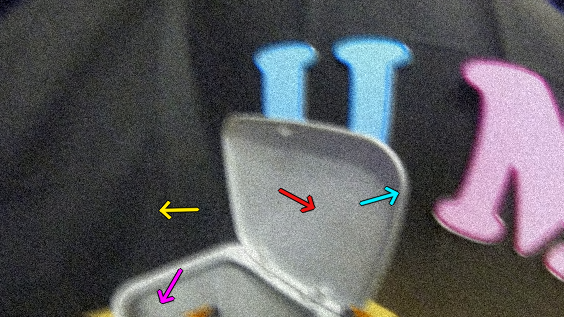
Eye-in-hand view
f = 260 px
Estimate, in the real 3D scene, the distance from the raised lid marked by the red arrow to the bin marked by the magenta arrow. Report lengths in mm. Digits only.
224
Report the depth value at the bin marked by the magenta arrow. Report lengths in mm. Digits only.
229
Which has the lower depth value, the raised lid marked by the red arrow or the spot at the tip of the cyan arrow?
spot at the tip of the cyan arrow
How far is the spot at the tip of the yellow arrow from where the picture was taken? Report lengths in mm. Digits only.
831
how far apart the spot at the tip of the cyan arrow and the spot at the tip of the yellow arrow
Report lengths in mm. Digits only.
875
